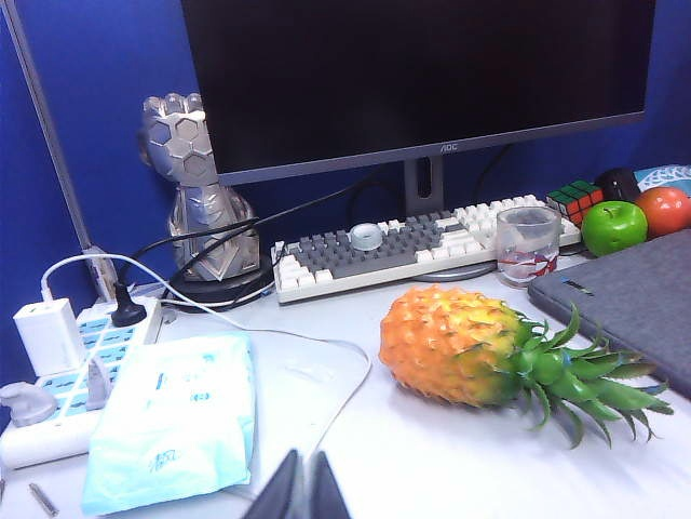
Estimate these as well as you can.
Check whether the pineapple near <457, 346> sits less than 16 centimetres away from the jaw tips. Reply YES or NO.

NO

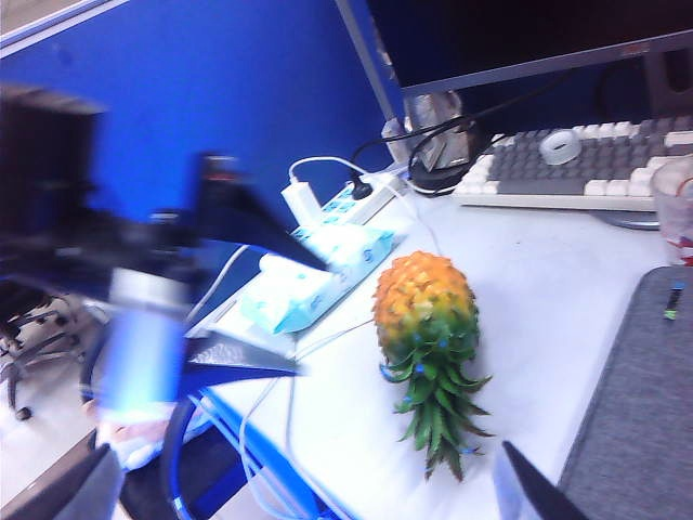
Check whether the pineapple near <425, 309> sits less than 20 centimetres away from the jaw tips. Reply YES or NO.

NO

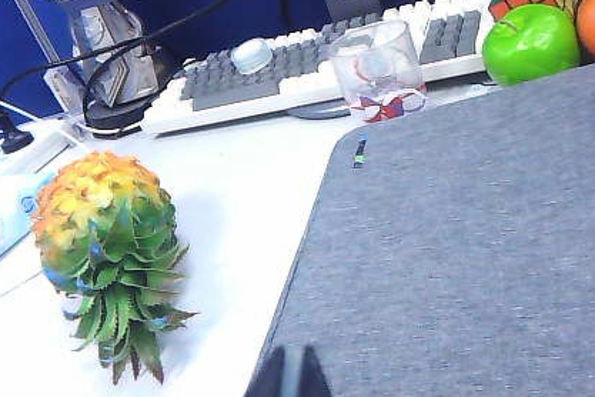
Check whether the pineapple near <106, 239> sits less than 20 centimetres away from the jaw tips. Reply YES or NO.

NO

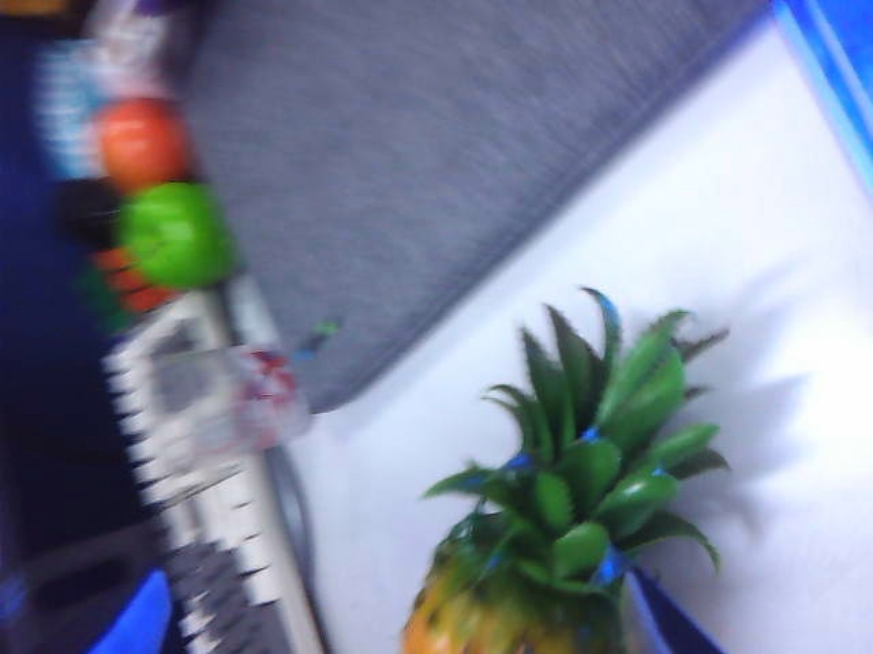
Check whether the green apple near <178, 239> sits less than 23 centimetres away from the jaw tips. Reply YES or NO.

NO

